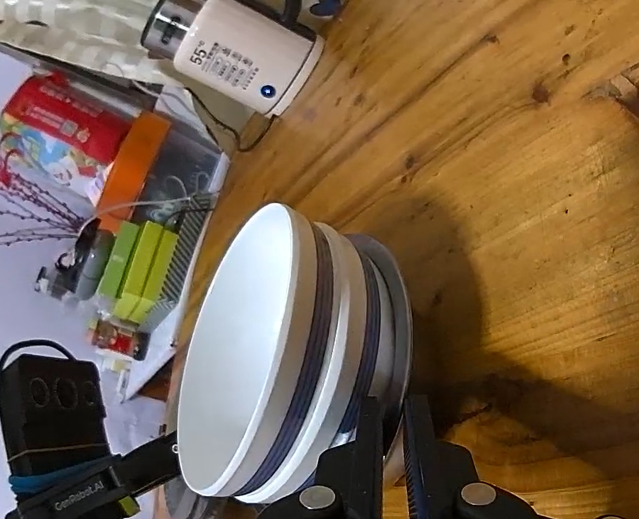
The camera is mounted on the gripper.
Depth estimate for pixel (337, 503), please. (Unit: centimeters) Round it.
7
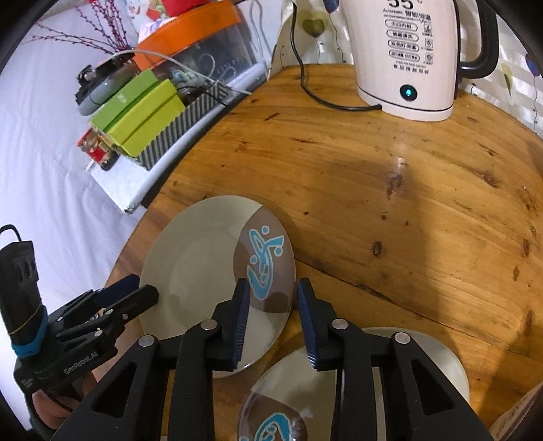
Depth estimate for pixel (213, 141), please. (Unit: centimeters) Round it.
27
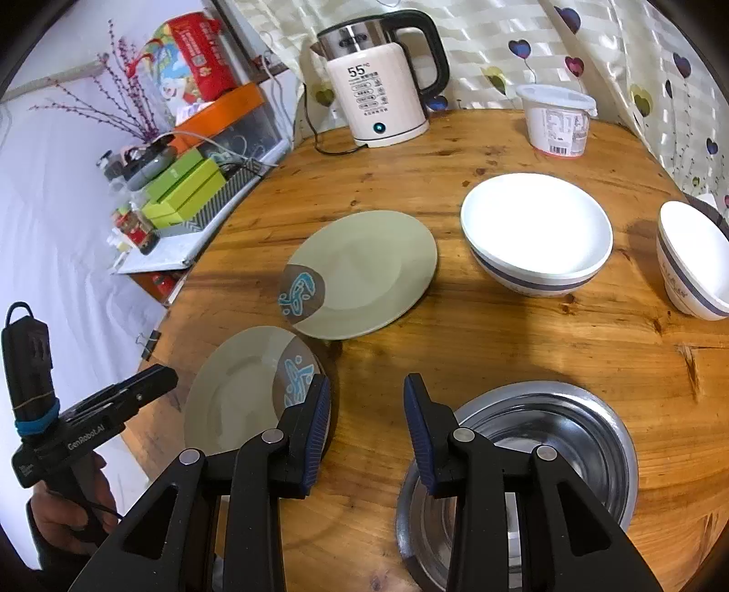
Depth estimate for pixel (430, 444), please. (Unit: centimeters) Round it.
8
